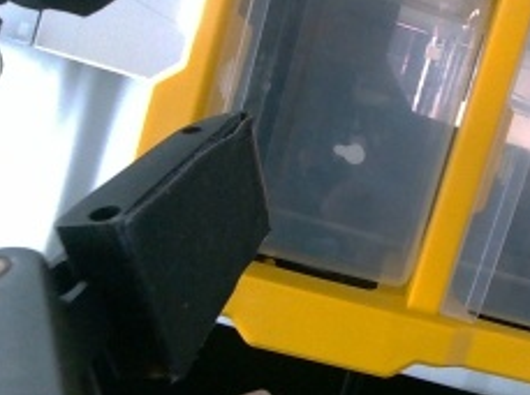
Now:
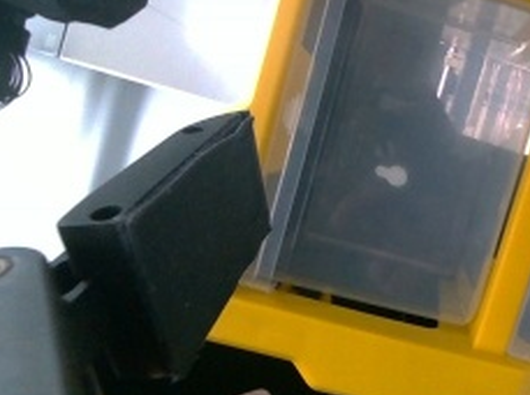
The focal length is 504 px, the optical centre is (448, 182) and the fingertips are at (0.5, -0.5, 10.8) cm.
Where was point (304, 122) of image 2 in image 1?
[240, 87]
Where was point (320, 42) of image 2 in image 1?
[253, 8]
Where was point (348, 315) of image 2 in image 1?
[291, 277]
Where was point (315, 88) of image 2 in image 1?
[249, 54]
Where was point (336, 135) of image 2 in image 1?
[278, 104]
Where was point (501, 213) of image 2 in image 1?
[433, 182]
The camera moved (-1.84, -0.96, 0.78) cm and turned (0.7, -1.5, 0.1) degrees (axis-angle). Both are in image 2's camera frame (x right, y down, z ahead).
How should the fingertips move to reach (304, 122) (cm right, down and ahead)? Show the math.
Match in image 1: (240, 87)
Lens distortion: small
Corrected for the turn = (240, 87) rotated by (-0.7, 1.5, -0.1) degrees = (256, 95)
Shift in x = 256 - 304 = -48 px
Pixels from centre = 256 - 448 = -192 px
Depth = (focal length * move right - pixels from centre * move ahead) / shift = (504 * (-1.84) - (-192) * 0.78) / (-48) = (-927.36 - (-149.76)) / (-48) = -777.6 / (-48) = 16.2 cm
Right of the camera = (x - centre x) * depth / focal length = (304 - 448) * 16.2 / 504 = -4.6 cm
Down from the camera = (y - centre y) * depth / focal length = (122 - 182) * 16.2 / 504 = -1.9 cm
From the fingertips = (right, down, depth) - fingertips = (-4.6, -1.9, 16.2) - (0.5, -0.5, 10.8) = (-5.1, -1.4, 5.4) cm
Between the fingers? no
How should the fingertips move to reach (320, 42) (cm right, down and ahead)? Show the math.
Match in image 1: (253, 8)
Lens distortion: small
Corrected for the turn = (253, 8) rotated by (-0.7, 1.5, -0.1) degrees = (268, 17)
Shift in x = 268 - 320 = -52 px
Pixels from centre = 268 - 448 = -180 px
Depth = (focal length * move right - pixels from centre * move ahead) / shift = (504 * (-1.84) - (-180) * 0.78) / (-52) = (-927.36 - (-140.4)) / (-52) = -786.96 / (-52) = 15.1 cm
Right of the camera = (x - centre x) * depth / focal length = (320 - 448) * 15.1 / 504 = -3.8 cm
Down from the camera = (y - centre y) * depth / focal length = (42 - 182) * 15.1 / 504 = -4.2 cm
From the fingertips = (right, down, depth) - fingertips = (-3.8, -4.2, 15.1) - (0.5, -0.5, 10.8) = (-4.3, -3.7, 4.3) cm
Between the fingers? no
